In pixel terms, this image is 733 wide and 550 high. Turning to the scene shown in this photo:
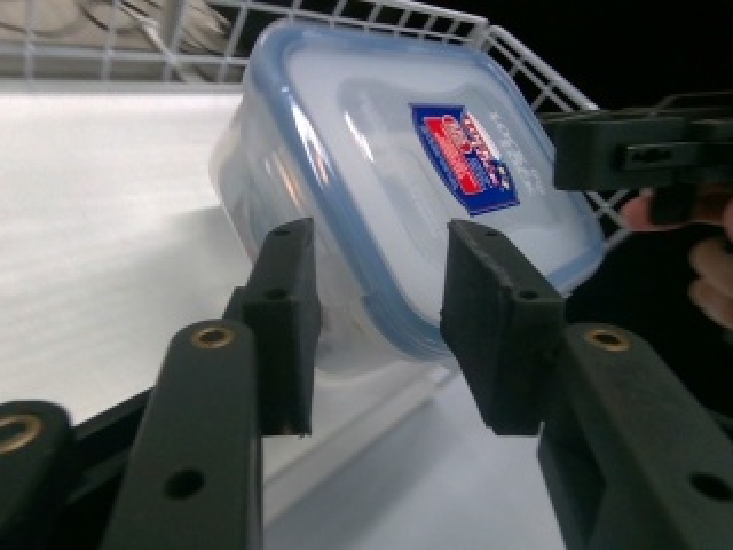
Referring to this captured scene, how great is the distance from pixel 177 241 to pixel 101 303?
84 mm

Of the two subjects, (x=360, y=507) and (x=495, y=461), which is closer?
(x=360, y=507)

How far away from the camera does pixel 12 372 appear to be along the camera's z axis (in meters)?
0.280

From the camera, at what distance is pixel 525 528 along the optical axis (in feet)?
1.324

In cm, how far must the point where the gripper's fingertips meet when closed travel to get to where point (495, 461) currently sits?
37.2

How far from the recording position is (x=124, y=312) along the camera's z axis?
0.339 metres

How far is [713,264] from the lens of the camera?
0.224 metres

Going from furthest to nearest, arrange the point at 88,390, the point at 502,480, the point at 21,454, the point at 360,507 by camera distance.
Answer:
1. the point at 502,480
2. the point at 360,507
3. the point at 88,390
4. the point at 21,454

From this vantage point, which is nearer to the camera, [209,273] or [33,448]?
[33,448]

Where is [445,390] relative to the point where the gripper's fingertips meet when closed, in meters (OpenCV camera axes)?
(0.066, 0.099, 0.343)

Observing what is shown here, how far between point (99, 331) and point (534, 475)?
0.376 m

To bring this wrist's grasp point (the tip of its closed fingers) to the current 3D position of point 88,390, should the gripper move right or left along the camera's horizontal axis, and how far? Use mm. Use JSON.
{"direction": "left", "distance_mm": 174}

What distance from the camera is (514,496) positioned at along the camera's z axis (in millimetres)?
419

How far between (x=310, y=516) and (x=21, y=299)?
0.771 feet

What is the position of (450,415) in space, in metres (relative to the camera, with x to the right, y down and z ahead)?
(0.073, 0.124, 0.439)

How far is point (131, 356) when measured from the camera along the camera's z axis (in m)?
0.320

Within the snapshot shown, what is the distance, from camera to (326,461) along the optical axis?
1.104 feet

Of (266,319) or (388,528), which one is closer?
(266,319)

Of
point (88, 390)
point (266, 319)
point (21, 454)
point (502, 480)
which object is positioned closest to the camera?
point (21, 454)

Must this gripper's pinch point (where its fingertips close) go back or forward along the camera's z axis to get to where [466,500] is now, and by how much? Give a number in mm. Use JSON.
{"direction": "forward", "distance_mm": 279}

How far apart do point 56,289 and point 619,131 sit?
1.112 feet

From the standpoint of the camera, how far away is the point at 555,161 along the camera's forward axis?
0.575 ft

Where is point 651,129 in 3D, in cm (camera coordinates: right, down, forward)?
(9.5, -4.8, 16.8)

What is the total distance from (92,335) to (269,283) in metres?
0.284

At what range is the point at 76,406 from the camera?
0.928ft

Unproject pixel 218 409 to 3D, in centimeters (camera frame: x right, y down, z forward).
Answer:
(-1.9, 1.7, 6.3)

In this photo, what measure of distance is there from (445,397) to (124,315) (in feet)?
0.908
